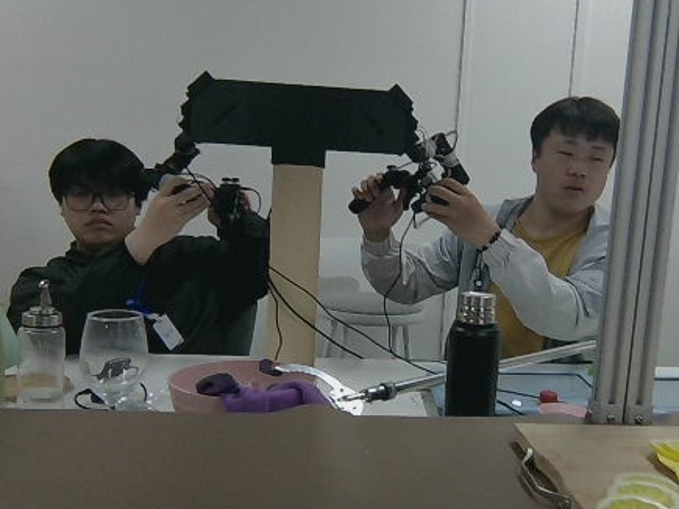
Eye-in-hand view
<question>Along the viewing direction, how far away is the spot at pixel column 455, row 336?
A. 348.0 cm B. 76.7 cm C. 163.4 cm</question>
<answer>B</answer>
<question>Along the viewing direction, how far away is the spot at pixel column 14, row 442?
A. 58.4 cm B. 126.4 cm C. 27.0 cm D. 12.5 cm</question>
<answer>A</answer>
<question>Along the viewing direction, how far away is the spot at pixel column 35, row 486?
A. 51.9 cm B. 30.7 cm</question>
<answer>A</answer>
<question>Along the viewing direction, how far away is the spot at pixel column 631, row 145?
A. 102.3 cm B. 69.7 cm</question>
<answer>B</answer>
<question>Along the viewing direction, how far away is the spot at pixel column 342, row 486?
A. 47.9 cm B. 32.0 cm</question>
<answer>A</answer>
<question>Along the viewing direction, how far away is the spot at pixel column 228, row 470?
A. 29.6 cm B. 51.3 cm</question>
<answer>B</answer>
